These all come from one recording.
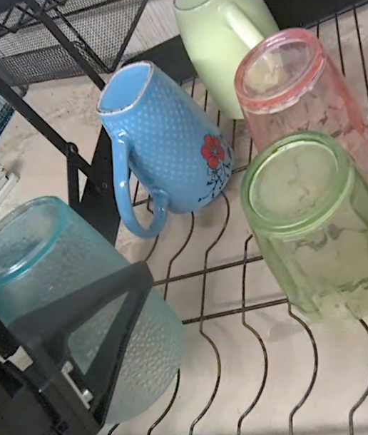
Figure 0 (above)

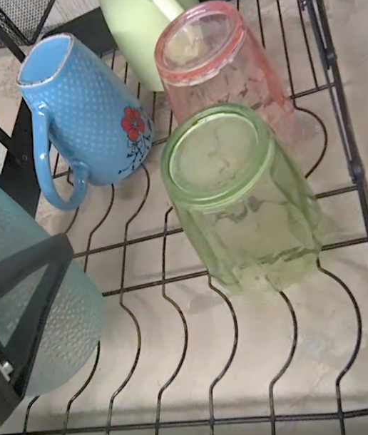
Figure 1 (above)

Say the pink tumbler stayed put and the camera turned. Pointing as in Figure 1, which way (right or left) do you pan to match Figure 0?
left
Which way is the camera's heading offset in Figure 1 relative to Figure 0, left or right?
right
